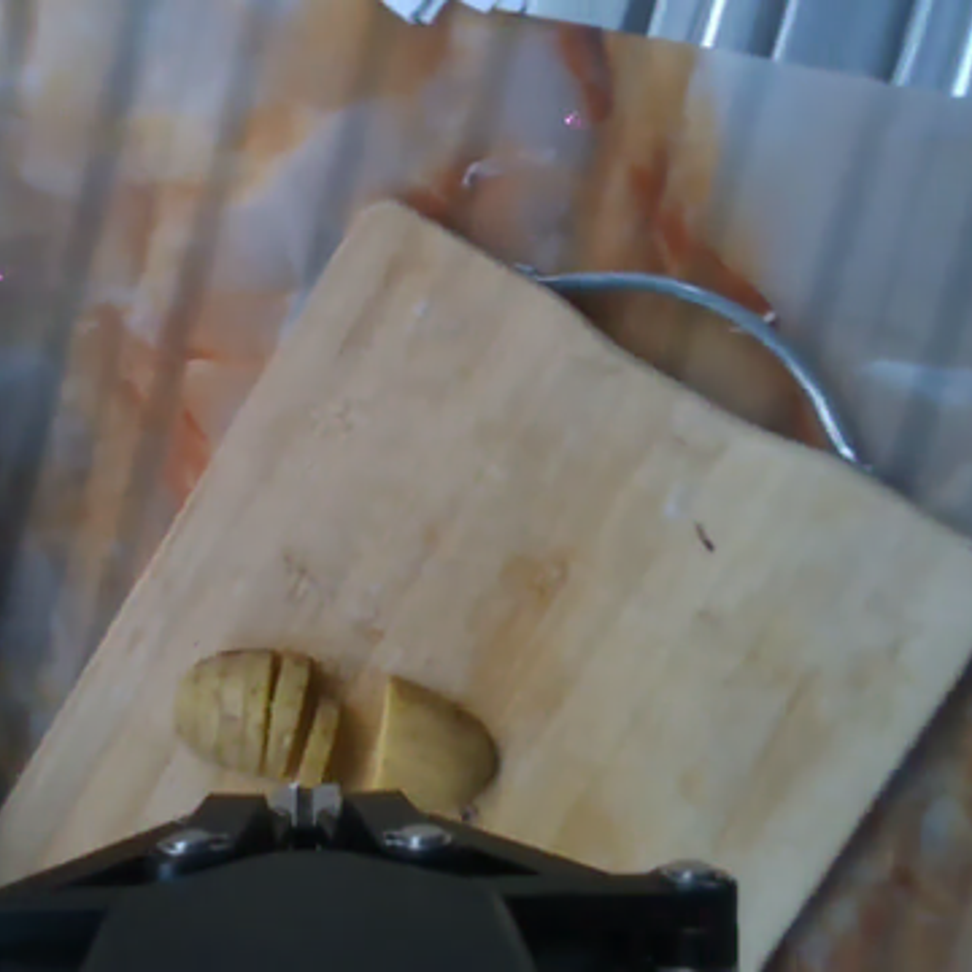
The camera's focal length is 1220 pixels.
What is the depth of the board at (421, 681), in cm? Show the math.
Actual size ~ 23.2 cm
Opposite edges: (171, 531), (798, 908)
Size in the image = sqrt((798 - 171)**2 + (908 - 531)**2) = 732 px
Depth = focal length * actual size / size in the image = 1220 * 23.2 / 732 = 38.7 cm
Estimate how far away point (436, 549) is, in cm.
38.7
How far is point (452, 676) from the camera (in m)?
0.390
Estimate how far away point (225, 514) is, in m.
0.391
